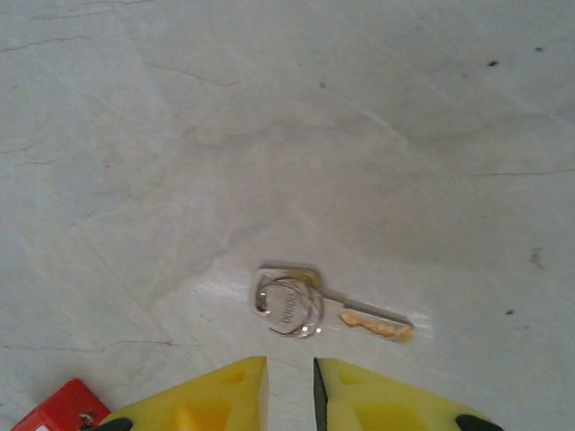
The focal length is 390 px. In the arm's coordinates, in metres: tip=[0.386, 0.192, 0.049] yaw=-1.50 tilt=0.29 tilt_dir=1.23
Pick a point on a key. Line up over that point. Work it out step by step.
Key: pixel (293, 302)
Spot straight below the gripper: (319, 305)
Gap right in the image ≈ -0.009 m
Gap up in the image ≈ 0.000 m
Image right, in the arm's axes = (cos(yaw), sin(yaw)) = (cos(-1.50), sin(-1.50)) = (0.071, -0.997)
Image up, in the arm's axes = (-sin(yaw), cos(yaw)) = (0.997, 0.071)
Move = gap right * image right + gap up * image up = -0.009 * (0.071, -0.997) + 0.000 * (0.997, 0.071) = (-0.001, 0.009) m
New position = tip + move = (0.386, 0.192) + (-0.001, 0.009) = (0.385, 0.201) m
Length of the move = sqrt((-0.001)^2 + 0.009^2) = 0.009 m
Already lined up (within 0.02 m)? 0.009 < 0.02, so yes
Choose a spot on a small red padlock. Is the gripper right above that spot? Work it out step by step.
Small red padlock: pixel (53, 427)
Spot straight below the gripper: (319, 305)
Gap right in the image ≈ -0.112 m
Gap up in the image ≈ -0.067 m
Image right, in the arm's axes = (cos(yaw), sin(yaw)) = (cos(-1.50), sin(-1.50)) = (0.071, -0.997)
Image up, in the arm's axes = (-sin(yaw), cos(yaw)) = (0.997, 0.071)
Move = gap right * image right + gap up * image up = -0.112 * (0.071, -0.997) + (-0.067) * (0.997, 0.071) = (-0.075, 0.107) m
New position = tip + move = (0.386, 0.192) + (-0.075, 0.107) = (0.311, 0.299) m
Length of the move = sqrt((-0.075)^2 + 0.107^2) = 0.131 m
Lined up (within 0.02 m)? 0.131 >= 0.02, so no
